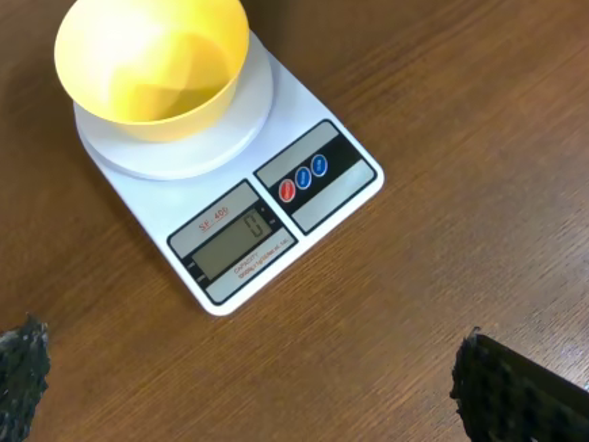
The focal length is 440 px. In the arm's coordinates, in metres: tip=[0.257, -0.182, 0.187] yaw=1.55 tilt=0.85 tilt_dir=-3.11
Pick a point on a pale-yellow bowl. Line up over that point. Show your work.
Pale-yellow bowl: at (152, 42)
Spot straight below the gripper: (275, 371)
Offset right in the image ~ -0.086 m
Offset up in the image ~ 0.219 m
Image right, in the arm's axes = (cos(yaw), sin(yaw)) = (cos(1.55), sin(1.55)) = (0.021, 1.000)
Image up, in the arm's axes = (-sin(yaw), cos(yaw)) = (-1.000, 0.021)
Move = offset right * image right + offset up * image up = -0.086 * (0.021, 1.000) + 0.219 * (-1.000, 0.021) = (-0.221, -0.081) m
Goal = tip + move = (0.257, -0.182) + (-0.221, -0.081) = (0.036, -0.263) m
Length of the move = sqrt((-0.221)**2 + (-0.081)**2) = 0.235 m
Lined up before moving (within 0.02 m)? 0.235 >= 0.02, so no
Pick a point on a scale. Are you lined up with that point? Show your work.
Scale: at (229, 247)
Spot straight below the gripper: (275, 371)
Offset right in the image ~ -0.029 m
Offset up in the image ~ 0.075 m
Image right, in the arm's axes = (cos(yaw), sin(yaw)) = (cos(1.55), sin(1.55)) = (0.021, 1.000)
Image up, in the arm's axes = (-sin(yaw), cos(yaw)) = (-1.000, 0.021)
Move = offset right * image right + offset up * image up = -0.029 * (0.021, 1.000) + 0.075 * (-1.000, 0.021) = (-0.076, -0.027) m
Goal = tip + move = (0.257, -0.182) + (-0.076, -0.027) = (0.181, -0.209) m
Length of the move = sqrt((-0.076)**2 + (-0.027)**2) = 0.081 m
Lined up (within 0.02 m)? 0.081 >= 0.02, so no
